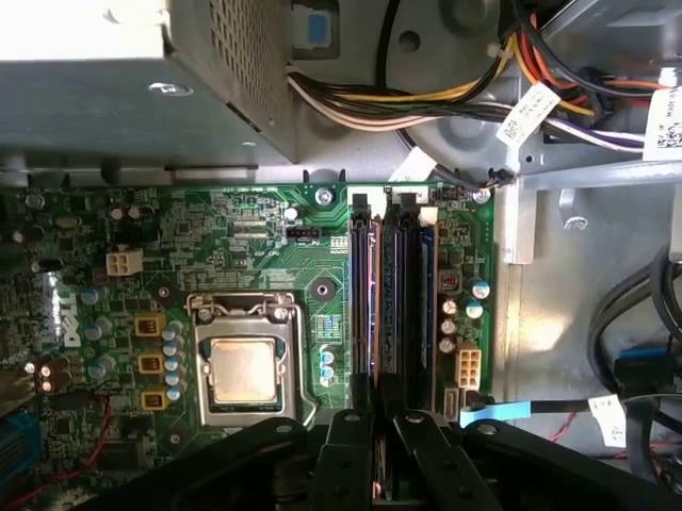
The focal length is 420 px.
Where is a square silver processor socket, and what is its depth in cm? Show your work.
Position in the image: (242, 378)
Edge pixels: (211, 371), (276, 371)
Apparent size = 276 - 211 = 65 px
Actual size ≈ 3.1 cm
Distance = focal length * actual size / apparent size = 420 * 3.1 / 65 = 20.0 cm
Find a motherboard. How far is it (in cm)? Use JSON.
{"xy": [174, 316], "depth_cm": 19.9}
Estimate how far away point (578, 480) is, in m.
0.083
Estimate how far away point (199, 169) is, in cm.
19.4
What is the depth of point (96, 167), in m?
0.194
